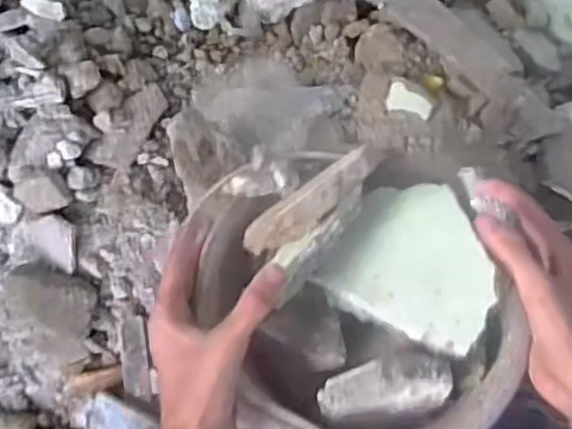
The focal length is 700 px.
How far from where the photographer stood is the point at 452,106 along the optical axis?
804 mm

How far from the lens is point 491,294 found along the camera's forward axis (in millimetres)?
459

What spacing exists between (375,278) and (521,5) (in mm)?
579

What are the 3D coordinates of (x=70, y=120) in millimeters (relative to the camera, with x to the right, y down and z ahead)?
(-232, -104, 771)

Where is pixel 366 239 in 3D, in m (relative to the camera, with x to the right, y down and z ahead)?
(0.059, 0.017, 0.507)

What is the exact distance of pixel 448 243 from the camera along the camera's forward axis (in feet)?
1.598

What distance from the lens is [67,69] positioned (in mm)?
775

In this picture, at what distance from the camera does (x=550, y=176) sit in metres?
0.831

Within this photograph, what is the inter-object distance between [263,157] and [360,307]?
14.4 centimetres

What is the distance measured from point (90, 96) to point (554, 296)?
1.787 feet

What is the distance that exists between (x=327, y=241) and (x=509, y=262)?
0.124 meters

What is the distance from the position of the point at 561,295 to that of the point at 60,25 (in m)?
0.626

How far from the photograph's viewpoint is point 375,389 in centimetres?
46.6

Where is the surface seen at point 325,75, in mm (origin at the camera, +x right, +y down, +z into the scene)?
(49, -171, 840)

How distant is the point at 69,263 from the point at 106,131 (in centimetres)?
14.8

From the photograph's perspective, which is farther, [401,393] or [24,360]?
[24,360]

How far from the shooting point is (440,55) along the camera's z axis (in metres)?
0.786

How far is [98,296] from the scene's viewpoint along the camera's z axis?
2.632 ft

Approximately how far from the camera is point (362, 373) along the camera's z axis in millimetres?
472
